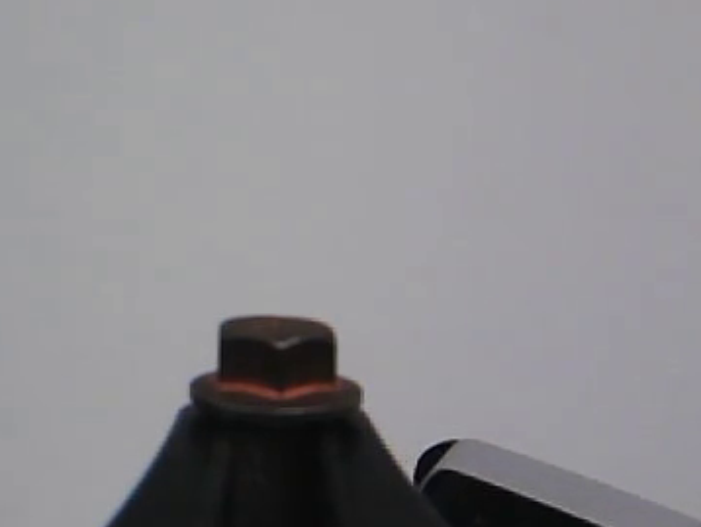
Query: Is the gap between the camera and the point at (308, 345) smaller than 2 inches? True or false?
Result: False
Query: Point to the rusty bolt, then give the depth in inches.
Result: (279, 361), 4.3 inches
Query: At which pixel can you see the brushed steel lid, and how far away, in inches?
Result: I can't find the brushed steel lid in this picture.
